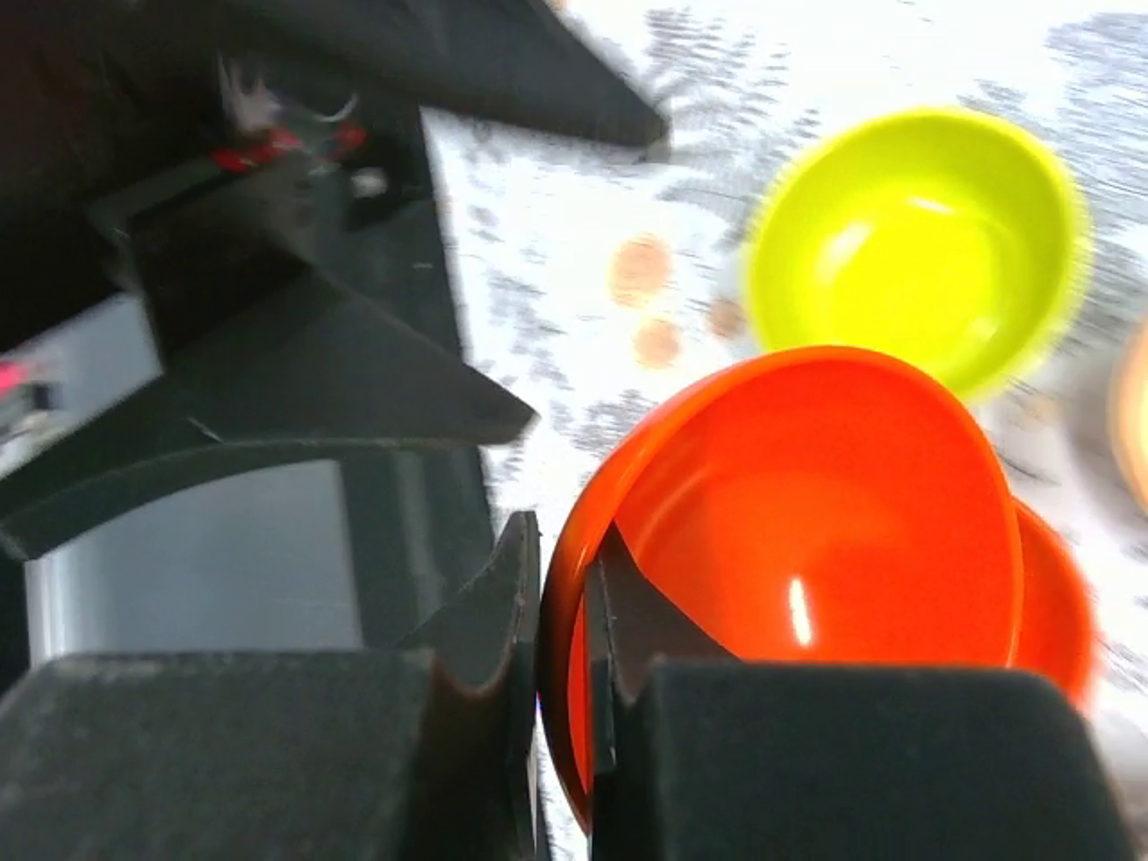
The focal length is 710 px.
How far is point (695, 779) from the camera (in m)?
0.031
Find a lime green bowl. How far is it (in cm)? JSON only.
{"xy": [922, 241], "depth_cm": 28.6}
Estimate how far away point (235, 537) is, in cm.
52.3
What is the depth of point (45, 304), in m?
0.142
